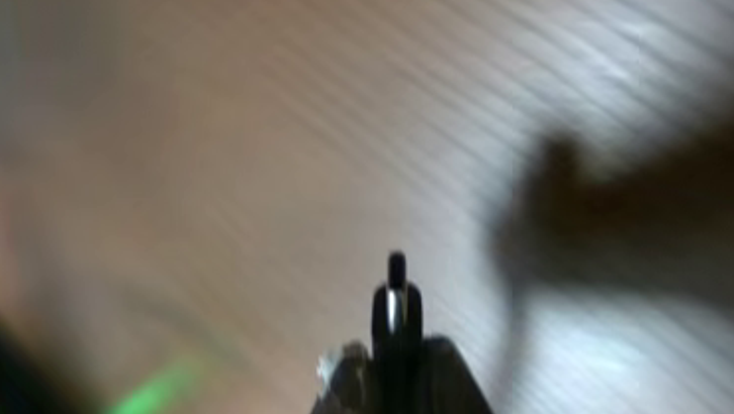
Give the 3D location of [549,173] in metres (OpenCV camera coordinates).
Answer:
(0.025, -0.005, 0.089)

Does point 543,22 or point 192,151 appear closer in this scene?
point 543,22

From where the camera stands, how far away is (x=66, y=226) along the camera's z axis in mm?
229

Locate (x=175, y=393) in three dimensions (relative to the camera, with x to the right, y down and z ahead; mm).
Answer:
(-67, 64, 230)

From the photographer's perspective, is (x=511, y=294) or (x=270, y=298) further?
(x=270, y=298)

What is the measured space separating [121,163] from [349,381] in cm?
11.8

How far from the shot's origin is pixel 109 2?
144 mm

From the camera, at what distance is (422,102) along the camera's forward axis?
9.7 cm

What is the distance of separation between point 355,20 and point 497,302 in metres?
0.051

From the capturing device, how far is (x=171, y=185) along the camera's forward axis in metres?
0.164

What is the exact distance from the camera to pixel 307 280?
0.464 feet

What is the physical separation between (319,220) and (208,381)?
9.9cm

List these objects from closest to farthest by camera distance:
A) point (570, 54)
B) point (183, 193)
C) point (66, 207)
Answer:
point (570, 54) → point (183, 193) → point (66, 207)

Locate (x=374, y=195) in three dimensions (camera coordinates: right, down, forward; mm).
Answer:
(1, -2, 114)

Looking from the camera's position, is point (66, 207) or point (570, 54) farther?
point (66, 207)

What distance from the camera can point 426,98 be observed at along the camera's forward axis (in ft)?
0.317

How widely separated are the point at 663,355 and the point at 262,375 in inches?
4.49

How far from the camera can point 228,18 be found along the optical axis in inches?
4.68

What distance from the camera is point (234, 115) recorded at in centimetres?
13.1

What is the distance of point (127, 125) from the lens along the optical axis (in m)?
0.165

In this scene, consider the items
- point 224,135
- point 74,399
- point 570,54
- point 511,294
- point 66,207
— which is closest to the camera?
point 570,54

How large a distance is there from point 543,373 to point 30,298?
10.71 inches

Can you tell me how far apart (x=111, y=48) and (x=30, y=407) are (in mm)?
277
